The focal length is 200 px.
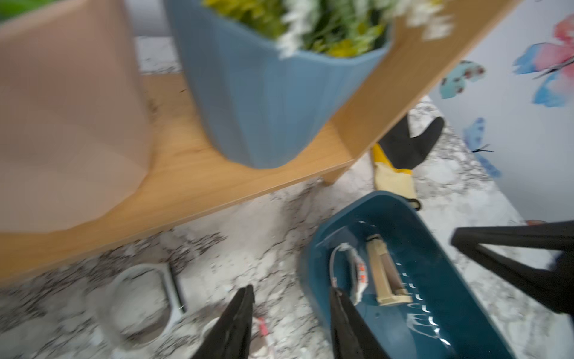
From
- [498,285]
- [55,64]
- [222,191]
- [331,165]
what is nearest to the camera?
[55,64]

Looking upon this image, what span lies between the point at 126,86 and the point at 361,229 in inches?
10.95

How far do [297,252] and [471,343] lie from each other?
0.728ft

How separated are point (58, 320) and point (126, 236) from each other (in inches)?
4.33

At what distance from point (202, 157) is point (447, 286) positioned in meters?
0.304

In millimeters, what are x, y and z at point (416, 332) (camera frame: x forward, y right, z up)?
(250, 157, -174)

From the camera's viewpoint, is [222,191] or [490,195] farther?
[490,195]

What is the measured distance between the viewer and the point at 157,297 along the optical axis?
193 mm

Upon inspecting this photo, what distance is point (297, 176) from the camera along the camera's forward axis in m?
0.206

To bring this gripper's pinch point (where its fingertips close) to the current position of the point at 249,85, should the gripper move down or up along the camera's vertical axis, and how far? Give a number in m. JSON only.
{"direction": "up", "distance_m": 0.093}

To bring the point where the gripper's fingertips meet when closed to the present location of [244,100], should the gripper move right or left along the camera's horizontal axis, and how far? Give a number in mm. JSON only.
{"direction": "left", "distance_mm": 24}

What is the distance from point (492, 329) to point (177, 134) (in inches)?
14.49

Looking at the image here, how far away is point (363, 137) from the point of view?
21.3 centimetres

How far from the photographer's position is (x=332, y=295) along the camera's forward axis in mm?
86

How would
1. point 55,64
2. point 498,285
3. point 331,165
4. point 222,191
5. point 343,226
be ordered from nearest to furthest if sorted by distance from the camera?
point 55,64, point 222,191, point 331,165, point 343,226, point 498,285

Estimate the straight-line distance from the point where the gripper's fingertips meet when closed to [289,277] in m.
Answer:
0.149

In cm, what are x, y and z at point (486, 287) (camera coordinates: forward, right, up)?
(31.4, 30.8, -15.4)

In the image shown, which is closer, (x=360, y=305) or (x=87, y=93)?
(x=87, y=93)

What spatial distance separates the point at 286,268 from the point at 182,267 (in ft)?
0.368

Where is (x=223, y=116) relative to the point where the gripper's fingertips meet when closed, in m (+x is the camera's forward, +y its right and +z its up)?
(0.028, -0.040, 0.088)

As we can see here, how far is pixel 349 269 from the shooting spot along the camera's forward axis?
25.5 centimetres

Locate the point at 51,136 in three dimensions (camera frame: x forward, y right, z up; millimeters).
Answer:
(79, -93, 17)

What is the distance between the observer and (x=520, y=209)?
1.444 feet

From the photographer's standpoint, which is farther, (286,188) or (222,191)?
(286,188)

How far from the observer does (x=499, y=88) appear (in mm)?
423

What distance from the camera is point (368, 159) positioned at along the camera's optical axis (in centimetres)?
35.1

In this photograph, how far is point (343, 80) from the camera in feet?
0.328
